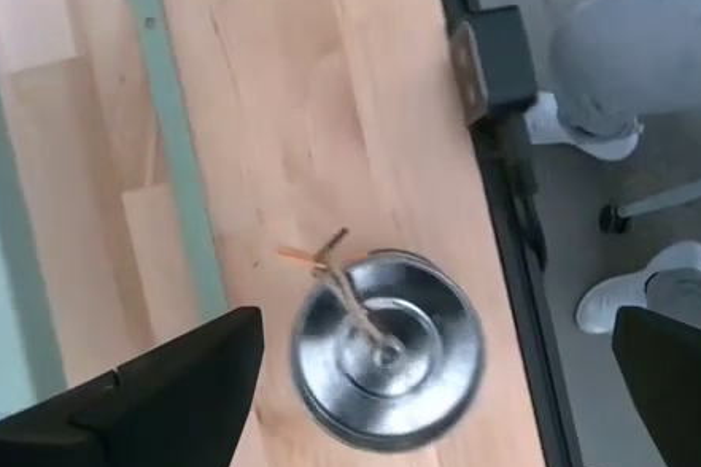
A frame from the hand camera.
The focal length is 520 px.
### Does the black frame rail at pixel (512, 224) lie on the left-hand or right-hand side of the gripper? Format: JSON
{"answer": "right"}

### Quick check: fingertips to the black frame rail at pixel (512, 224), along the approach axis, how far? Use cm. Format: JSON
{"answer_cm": 17.5}

